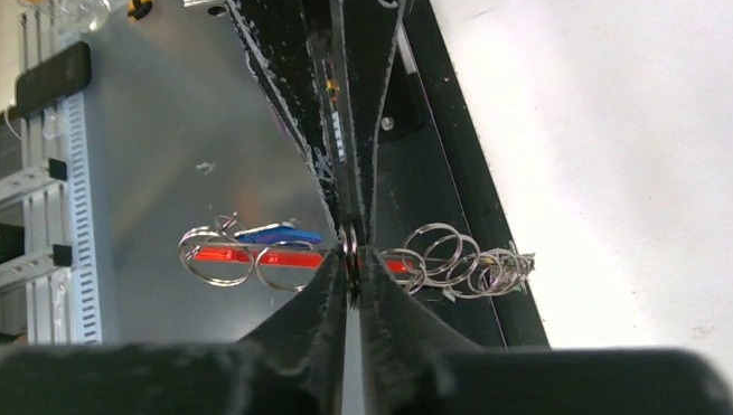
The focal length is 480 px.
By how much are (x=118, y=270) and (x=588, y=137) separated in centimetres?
56.1

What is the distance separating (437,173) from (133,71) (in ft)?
1.50

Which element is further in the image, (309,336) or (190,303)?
(190,303)

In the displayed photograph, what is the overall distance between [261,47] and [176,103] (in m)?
0.56

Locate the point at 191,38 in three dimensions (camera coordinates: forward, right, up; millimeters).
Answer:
(634, -234, 226)

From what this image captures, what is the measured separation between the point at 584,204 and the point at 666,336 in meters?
0.13

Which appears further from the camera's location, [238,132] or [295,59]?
[238,132]

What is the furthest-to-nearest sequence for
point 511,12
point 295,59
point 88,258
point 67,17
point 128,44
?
point 67,17 → point 128,44 → point 88,258 → point 511,12 → point 295,59

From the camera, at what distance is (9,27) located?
2.02m

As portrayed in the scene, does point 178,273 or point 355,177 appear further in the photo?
point 178,273

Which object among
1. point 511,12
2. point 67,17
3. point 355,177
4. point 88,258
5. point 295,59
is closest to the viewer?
point 295,59

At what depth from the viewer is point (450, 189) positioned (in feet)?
1.58

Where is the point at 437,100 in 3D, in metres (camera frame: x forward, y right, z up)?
(0.506, 0.074, 0.113)

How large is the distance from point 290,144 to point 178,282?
0.21 m

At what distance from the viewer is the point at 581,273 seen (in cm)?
43.1

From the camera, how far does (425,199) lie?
1.604ft

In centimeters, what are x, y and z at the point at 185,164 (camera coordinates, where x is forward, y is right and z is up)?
(59.8, -22.7, 5.3)

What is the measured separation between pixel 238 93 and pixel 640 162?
17.47 inches

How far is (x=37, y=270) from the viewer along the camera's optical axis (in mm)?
625

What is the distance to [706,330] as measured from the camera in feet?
1.29

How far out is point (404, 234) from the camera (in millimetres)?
489

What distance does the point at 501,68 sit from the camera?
1.602ft

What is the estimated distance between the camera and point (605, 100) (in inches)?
17.73
